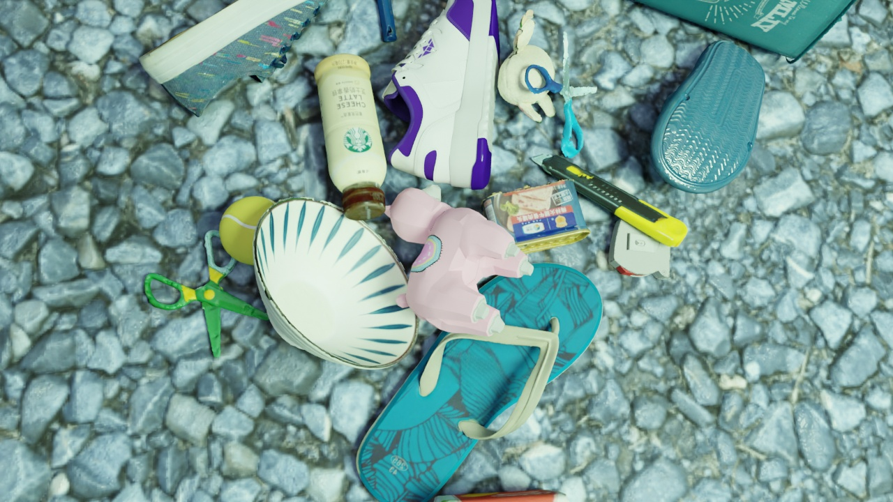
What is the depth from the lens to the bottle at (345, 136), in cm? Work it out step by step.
Edge pixels: (339, 53), (367, 220)
Actual size across the line of sight ≈ 16.6 cm
Apparent size = √((367 - 339)² + (220 - 53)²) = 169 px
Focal length ≈ 640 px
Distance from the camera = focal length × actual size / apparent size = 640 × 16.6 / 169 = 62.9 cm
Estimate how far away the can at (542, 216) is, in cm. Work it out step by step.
Edge pixels: (487, 218), (578, 200)
Actual size across the line of sight ≈ 9.3 cm
Apparent size = √((578 - 487)² + (218 - 200)²) = 93 px
Distance from the camera = focal length × actual size / apparent size = 640 × 9.3 / 93 = 64.0 cm
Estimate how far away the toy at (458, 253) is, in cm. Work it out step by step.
Edge pixels: (389, 205), (528, 275)
Actual size across the line of sight ≈ 14.4 cm
Apparent size = √((528 - 389)² + (275 - 205)²) = 156 px
Distance from the camera = focal length × actual size / apparent size = 640 × 14.4 / 156 = 59.1 cm
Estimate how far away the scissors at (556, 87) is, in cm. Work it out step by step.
Edge pixels: (531, 64), (579, 152)
Actual size across the line of sight ≈ 10.3 cm
Apparent size = √((579 - 531)² + (152 - 64)²) = 100 px
Distance from the camera = focal length × actual size / apparent size = 640 × 10.3 / 100 = 65.9 cm
